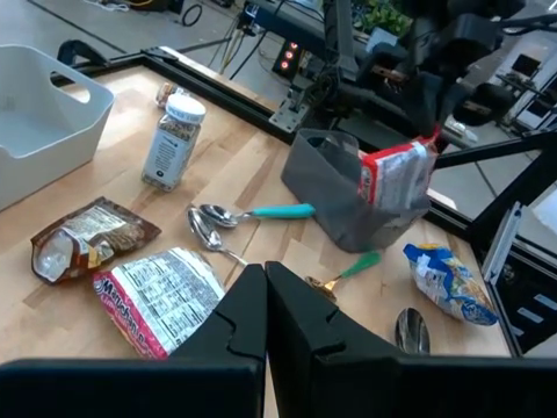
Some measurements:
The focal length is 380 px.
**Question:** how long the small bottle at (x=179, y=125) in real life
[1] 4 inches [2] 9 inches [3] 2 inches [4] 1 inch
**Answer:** [1]

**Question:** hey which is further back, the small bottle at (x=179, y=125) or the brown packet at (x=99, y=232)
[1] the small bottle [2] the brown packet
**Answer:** [1]

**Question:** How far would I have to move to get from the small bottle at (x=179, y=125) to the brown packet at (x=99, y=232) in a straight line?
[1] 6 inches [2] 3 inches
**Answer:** [1]

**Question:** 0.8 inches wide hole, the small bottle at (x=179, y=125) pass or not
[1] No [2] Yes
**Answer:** [1]

